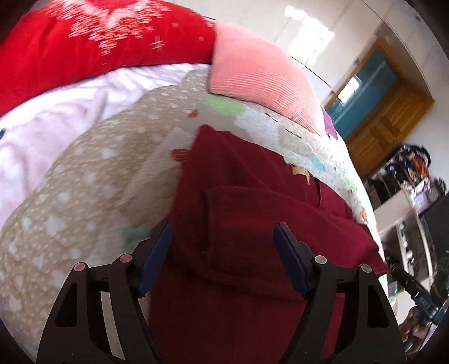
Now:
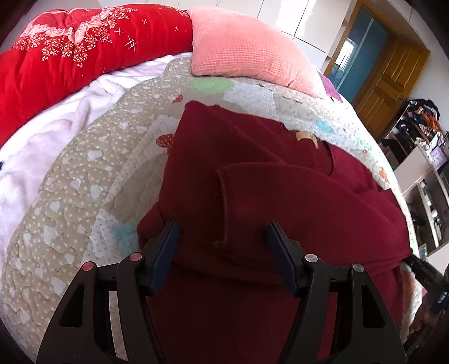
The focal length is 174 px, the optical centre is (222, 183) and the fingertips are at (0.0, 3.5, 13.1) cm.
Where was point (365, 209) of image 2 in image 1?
[345, 238]
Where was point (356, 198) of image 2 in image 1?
[337, 229]
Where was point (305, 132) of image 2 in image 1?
[301, 167]
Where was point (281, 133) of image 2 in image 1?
[280, 166]
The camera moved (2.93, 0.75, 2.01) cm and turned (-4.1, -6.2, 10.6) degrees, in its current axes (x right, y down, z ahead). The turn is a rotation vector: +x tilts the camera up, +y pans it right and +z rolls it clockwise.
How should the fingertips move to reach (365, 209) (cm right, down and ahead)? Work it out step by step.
Match in image 1: (345, 238)
Lens distortion: too large to triangulate
Depth by eye: about 15.1 cm
Right of the camera: about 17.0 cm
Down from the camera: about 3.1 cm
From the fingertips = (right, down, depth) - fingertips = (17.0, 3.1, 15.1) - (0.0, 3.5, 13.1) = (17.0, -0.4, 2.0) cm
If I closed now, would that point be between the fingertips? no
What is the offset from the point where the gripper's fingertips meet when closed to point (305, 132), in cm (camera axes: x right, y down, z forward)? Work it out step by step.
Match in image 1: (301, 167)
Lens distortion: too large to triangulate
Depth by eye: about 25.3 cm
Right of the camera: about 13.7 cm
Down from the camera: about -8.5 cm
From the fingertips = (right, down, depth) - fingertips = (13.7, -8.5, 25.3) - (0.0, 3.5, 13.1) = (13.7, -12.0, 12.2) cm
If I closed now, would that point be between the fingertips? no
